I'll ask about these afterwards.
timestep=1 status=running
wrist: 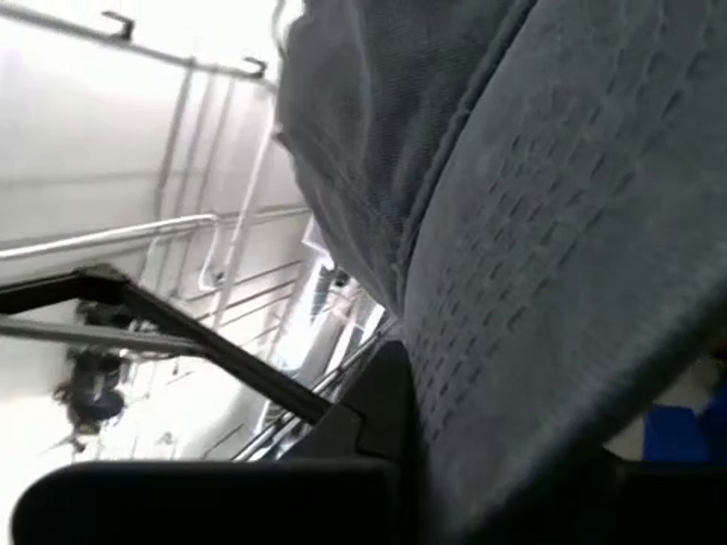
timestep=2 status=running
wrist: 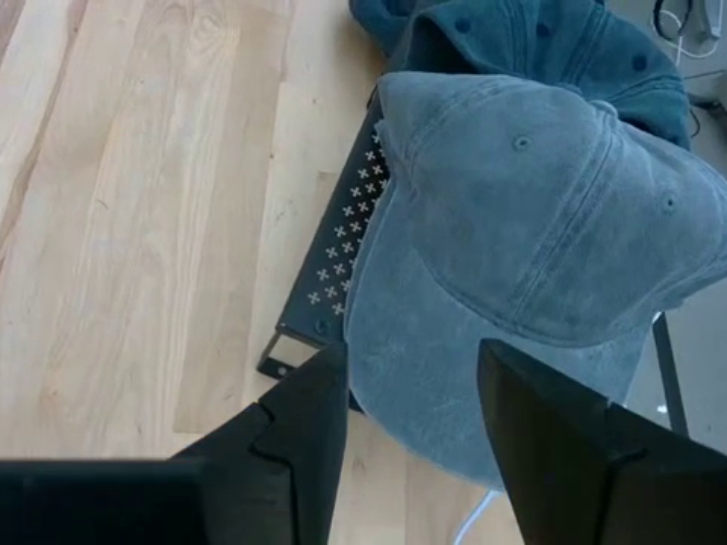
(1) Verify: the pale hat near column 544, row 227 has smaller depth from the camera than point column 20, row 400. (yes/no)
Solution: yes
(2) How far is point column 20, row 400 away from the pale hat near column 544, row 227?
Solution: The distance is about 0.36m.
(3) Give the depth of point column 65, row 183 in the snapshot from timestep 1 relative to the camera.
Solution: Somewhere near 2.16m.
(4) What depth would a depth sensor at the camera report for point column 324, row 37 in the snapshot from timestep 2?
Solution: I'd estimate 0.55m.
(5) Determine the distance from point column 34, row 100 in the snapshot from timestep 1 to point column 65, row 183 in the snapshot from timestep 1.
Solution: Best guess: 0.39m.
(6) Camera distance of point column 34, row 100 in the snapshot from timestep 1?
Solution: Point column 34, row 100 in the snapshot from timestep 1 sits about 1.89m away.
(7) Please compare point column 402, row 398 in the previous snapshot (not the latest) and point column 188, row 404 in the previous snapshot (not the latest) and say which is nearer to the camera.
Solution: Point column 402, row 398 in the previous snapshot (not the latest), I think.
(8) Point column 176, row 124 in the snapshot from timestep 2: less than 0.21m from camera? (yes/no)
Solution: no
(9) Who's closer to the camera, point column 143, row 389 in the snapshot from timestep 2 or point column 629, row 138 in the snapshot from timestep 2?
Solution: Point column 629, row 138 in the snapshot from timestep 2, I think.
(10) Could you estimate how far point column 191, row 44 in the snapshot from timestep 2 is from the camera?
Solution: Point column 191, row 44 in the snapshot from timestep 2 sits about 0.49m away.
